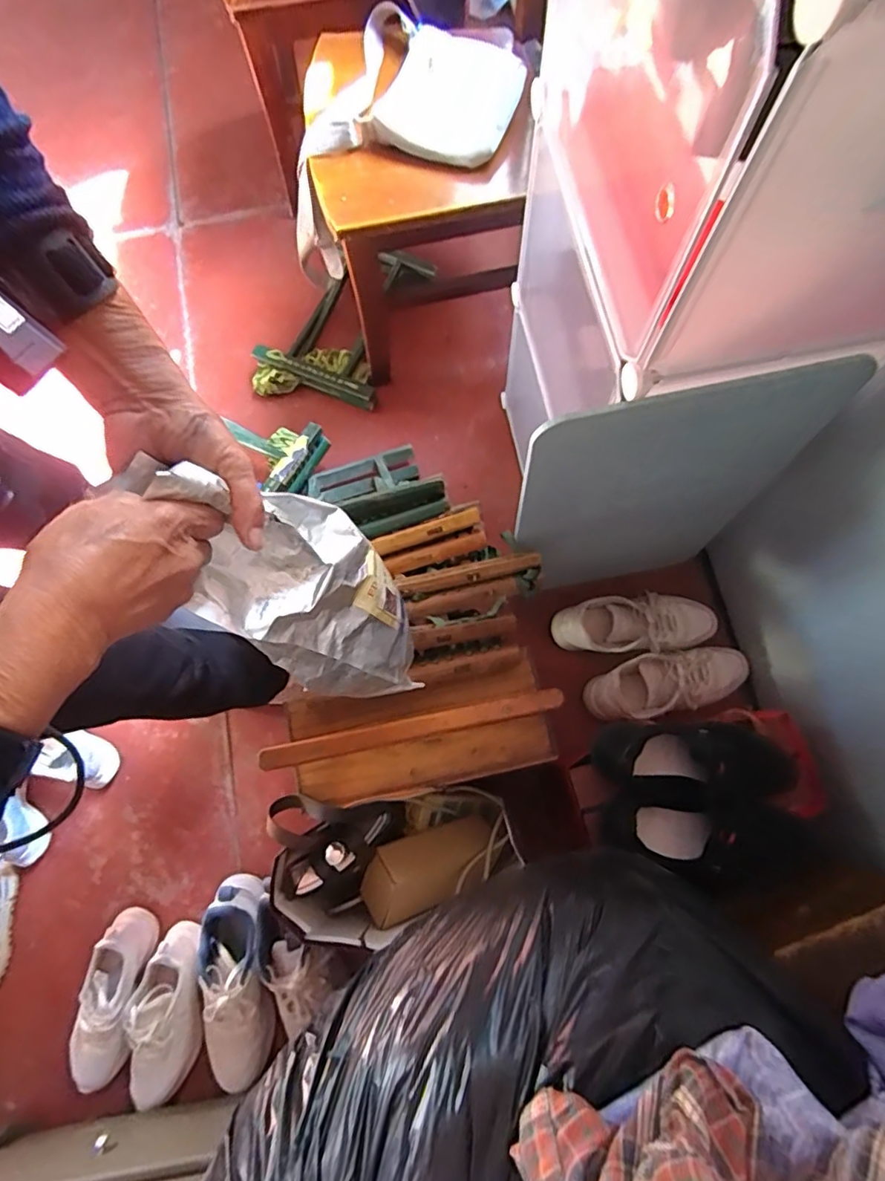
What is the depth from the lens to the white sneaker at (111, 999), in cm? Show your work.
Edges: (135, 907), (85, 1095)
Physical span parallel to the image plane ≈ 32.8 cm
Span in the image = √((135 − 85)² + (1095 − 907)²) = 195 px
Focal length ≈ 550 px
Distance = focal length × physical span ÷ span in the image = 550 × 32.8 ÷ 195 = 92.5 cm
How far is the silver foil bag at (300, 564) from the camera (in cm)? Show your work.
Edges: (112, 478), (418, 685)
Physical span parallel to the image plane ≈ 31.6 cm
Span in the image = √((418 − 112)² + (685 − 478)²) = 369 px
Distance = focal length × physical span ÷ span in the image = 550 × 31.6 ÷ 369 = 47.1 cm
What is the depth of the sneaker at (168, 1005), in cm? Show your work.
Edges: (164, 937), (167, 1102)
Physical span parallel to the image plane ≈ 27.5 cm
Span in the image = √((167 − 164)² + (1102 − 937)²) = 165 px
Distance = focal length × physical span ÷ span in the image = 550 × 27.5 ÷ 165 = 91.7 cm
